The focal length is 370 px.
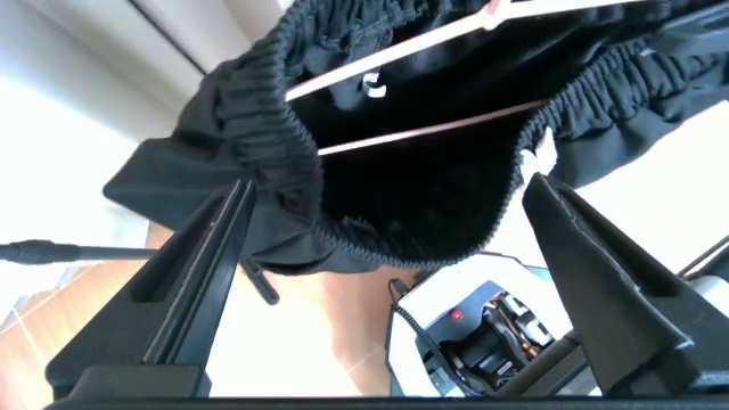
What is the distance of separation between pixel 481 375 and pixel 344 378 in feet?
1.560

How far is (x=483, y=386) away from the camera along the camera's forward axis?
0.852 meters

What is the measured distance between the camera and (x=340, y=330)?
3.975 feet

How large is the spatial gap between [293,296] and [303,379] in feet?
0.868

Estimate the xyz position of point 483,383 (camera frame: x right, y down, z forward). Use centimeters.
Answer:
(28.2, 41.1, 85.4)

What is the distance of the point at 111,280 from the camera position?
4.433ft

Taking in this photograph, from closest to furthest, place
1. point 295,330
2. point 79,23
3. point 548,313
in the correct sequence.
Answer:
1. point 79,23
2. point 548,313
3. point 295,330

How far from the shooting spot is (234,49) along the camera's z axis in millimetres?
841

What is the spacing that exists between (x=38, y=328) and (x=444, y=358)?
1442mm

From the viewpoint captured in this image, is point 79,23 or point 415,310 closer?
point 79,23

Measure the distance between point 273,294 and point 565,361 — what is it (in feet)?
3.355

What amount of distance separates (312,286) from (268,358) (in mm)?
272

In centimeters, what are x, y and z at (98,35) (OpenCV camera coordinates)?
(-47.2, -30.5, 66.0)

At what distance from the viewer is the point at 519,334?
3.043 ft

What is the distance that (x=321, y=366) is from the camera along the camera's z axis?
1.191 meters

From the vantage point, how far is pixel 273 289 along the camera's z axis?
1.263 meters

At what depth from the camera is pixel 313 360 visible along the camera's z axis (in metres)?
1.198

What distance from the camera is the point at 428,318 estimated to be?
0.954 m

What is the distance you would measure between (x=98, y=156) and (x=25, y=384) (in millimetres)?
1005

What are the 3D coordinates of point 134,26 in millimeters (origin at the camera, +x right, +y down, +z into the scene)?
(-392, -311, 638)

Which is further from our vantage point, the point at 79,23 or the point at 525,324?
the point at 525,324

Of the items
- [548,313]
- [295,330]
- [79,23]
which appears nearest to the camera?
[79,23]
